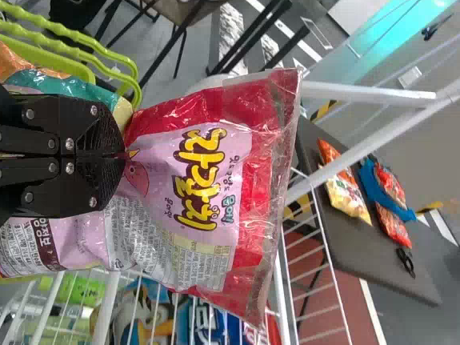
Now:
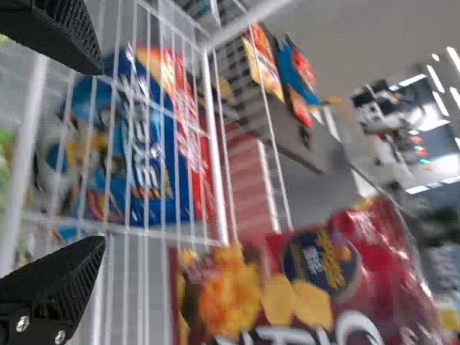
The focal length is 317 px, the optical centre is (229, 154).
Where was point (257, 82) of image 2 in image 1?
[338, 208]
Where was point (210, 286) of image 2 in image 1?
out of view
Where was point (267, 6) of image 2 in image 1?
[330, 170]
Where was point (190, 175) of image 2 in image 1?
out of view
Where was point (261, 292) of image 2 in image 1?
out of view
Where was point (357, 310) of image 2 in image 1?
out of view
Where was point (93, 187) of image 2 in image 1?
out of view
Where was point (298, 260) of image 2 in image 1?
out of view
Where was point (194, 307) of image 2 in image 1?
out of view
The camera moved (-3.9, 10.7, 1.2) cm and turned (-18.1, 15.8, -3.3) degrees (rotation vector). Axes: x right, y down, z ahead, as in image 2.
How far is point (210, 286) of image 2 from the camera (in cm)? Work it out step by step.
Match in image 1: out of view, so can't triangulate
Depth ≈ 30.7 cm
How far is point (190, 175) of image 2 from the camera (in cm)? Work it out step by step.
Match in image 1: out of view, so can't triangulate
Depth ≈ 43.8 cm
